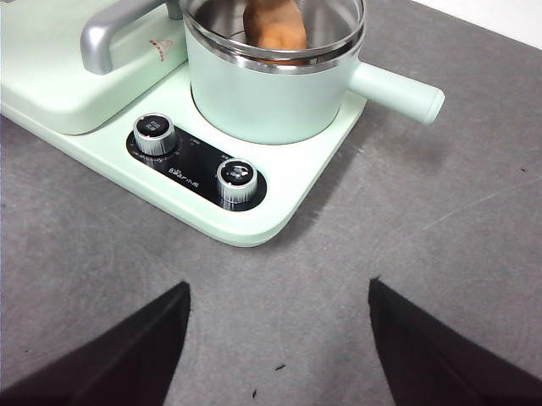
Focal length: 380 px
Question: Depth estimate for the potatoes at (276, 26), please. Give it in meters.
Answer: 0.323 meters

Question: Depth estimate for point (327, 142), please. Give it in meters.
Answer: 0.368 meters

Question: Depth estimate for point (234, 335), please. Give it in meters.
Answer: 0.310 meters

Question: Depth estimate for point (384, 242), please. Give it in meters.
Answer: 0.377 meters

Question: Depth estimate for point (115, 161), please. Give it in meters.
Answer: 0.327 meters

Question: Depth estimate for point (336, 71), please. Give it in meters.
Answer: 0.312 meters

